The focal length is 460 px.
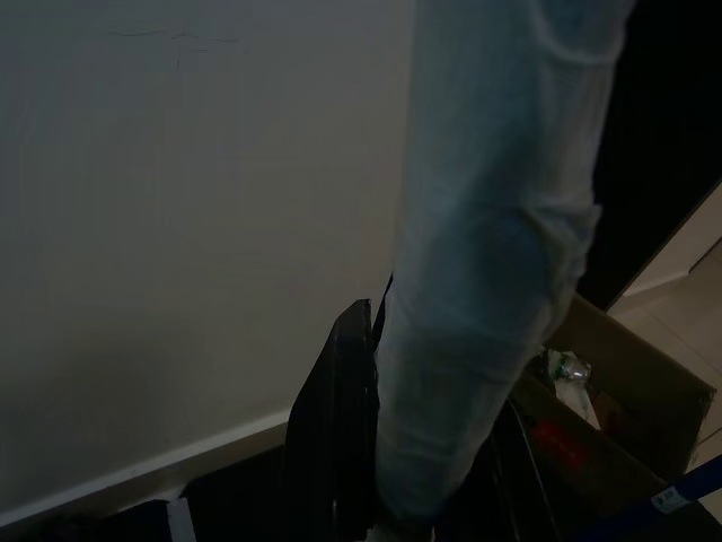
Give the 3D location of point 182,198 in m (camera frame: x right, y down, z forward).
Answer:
(-0.143, -0.061, 0.368)

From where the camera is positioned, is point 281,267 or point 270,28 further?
point 281,267

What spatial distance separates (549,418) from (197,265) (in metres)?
0.632

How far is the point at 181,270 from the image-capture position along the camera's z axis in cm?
42.0

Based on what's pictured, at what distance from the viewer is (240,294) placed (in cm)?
47.6

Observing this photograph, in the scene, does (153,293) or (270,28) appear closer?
(270,28)

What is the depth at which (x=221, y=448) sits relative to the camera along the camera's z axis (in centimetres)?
66.5

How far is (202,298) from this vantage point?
455 mm

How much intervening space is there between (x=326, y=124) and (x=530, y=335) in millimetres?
353

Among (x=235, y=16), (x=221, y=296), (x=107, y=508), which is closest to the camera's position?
(x=235, y=16)

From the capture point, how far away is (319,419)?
0.069 meters

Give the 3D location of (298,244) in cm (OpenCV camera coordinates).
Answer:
(-6.3, -3.0, 46.6)

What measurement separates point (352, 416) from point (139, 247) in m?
0.365

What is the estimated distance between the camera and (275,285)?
49.1cm

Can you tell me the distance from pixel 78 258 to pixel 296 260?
0.639 feet

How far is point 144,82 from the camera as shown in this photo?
0.296 m

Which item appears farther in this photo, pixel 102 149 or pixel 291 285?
pixel 291 285

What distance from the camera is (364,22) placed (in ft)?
1.110

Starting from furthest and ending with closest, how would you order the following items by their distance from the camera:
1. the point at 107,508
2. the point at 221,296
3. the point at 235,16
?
1. the point at 107,508
2. the point at 221,296
3. the point at 235,16

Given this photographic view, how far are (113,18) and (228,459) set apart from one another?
1.983ft

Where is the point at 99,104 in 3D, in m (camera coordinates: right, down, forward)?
(-0.166, -0.109, 0.292)

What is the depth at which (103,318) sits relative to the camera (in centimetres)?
41.4

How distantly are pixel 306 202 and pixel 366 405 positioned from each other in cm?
37.8
